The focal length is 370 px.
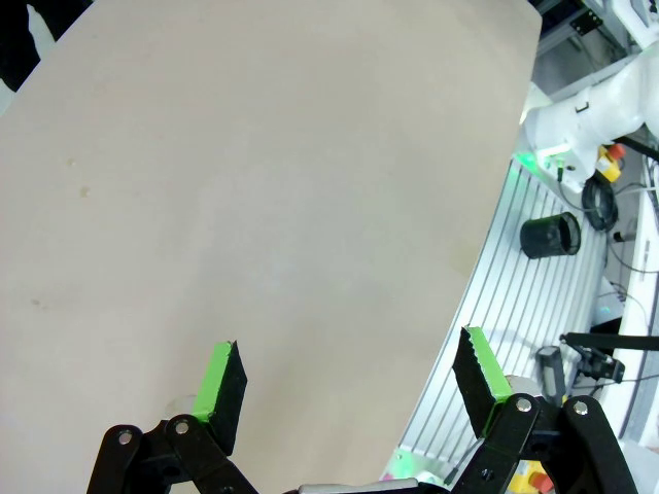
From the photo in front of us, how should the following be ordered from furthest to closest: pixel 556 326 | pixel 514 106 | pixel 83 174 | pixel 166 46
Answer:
pixel 556 326 → pixel 514 106 → pixel 166 46 → pixel 83 174

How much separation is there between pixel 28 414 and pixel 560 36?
2085mm

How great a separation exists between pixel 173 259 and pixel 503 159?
464 millimetres

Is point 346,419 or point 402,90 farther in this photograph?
point 402,90

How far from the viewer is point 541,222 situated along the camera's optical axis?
0.641 m

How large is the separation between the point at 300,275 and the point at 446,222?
20.0cm

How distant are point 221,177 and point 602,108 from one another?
0.696 m

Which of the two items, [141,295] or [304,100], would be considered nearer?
[141,295]

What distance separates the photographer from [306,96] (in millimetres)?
415

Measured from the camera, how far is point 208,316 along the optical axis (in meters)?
0.359

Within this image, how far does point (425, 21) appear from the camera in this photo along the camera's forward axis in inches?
19.26

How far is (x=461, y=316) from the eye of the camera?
623 mm

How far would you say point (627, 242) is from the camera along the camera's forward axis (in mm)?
1006

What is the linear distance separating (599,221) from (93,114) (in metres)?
1.029

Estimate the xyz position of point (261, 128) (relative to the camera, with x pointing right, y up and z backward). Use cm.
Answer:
(-7.6, 13.8, -39.4)

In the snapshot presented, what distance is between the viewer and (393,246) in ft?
1.408

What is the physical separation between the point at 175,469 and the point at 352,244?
0.341 meters

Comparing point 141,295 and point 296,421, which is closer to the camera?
point 141,295

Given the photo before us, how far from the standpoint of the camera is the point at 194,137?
371mm

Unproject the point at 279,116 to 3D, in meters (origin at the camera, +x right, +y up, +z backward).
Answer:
(-0.056, 0.154, -0.403)

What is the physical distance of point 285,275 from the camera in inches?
15.26

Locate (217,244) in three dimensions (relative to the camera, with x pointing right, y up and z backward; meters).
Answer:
(-0.113, 0.008, -0.369)

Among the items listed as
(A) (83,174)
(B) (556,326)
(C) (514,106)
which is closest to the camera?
(A) (83,174)
